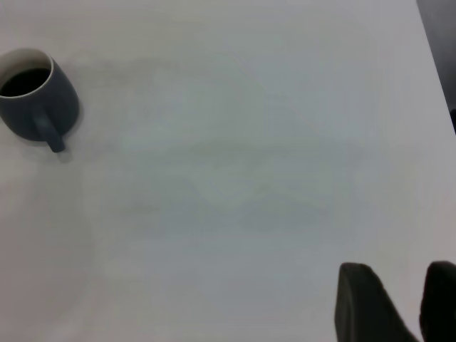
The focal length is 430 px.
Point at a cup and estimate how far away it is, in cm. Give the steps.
Position in the image: (36, 92)
Endpoints: (39, 50), (39, 141)
Apparent size = 141 - 50 = 91 px
Real size ~ 10.8 cm
Distance = focal length * real size / apparent size = 430 * 10.8 / 91 = 51.0 cm
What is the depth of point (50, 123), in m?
0.514
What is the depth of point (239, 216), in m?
0.504
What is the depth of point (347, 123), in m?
0.569
